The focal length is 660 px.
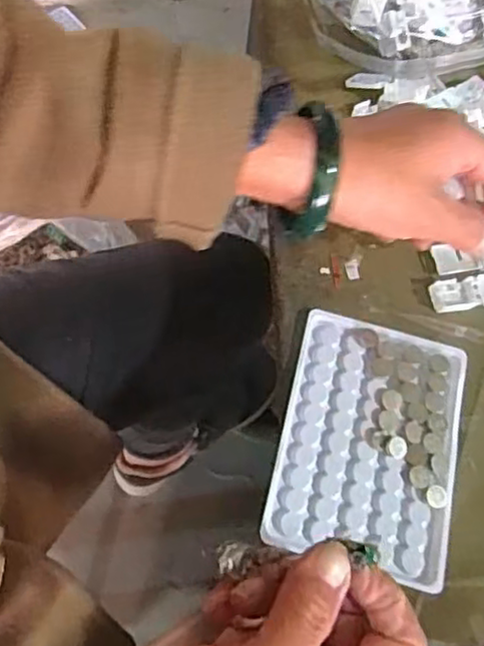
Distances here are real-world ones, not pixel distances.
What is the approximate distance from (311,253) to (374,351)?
7.2 cm

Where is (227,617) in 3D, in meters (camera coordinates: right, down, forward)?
(-0.006, 0.117, 0.282)

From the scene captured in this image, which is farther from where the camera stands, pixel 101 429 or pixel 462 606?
pixel 101 429

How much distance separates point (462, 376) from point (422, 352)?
26mm

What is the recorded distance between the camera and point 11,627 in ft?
1.248

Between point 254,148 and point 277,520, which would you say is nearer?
point 254,148

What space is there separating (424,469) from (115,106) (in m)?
0.244

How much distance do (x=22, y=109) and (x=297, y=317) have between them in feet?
0.650

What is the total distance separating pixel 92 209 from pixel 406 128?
0.156m

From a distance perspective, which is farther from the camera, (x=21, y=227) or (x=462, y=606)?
(x=21, y=227)

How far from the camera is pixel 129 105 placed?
271mm

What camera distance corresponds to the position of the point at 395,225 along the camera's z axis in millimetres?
318

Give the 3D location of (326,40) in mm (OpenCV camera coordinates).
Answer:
(54, -180, 403)

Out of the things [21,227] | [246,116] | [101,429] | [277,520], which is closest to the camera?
[246,116]

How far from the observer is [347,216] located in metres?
0.318

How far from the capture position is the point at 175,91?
0.273 m

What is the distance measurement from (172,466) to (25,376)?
396 millimetres

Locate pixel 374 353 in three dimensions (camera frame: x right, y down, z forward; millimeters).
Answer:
(75, 16, 384)

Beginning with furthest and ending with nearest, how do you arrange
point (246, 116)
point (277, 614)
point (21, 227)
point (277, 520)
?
point (21, 227) → point (277, 520) → point (246, 116) → point (277, 614)

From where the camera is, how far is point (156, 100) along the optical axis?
0.892ft

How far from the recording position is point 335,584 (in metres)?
0.267

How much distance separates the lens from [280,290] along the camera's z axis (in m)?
0.397

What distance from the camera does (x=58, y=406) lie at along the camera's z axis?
474 millimetres
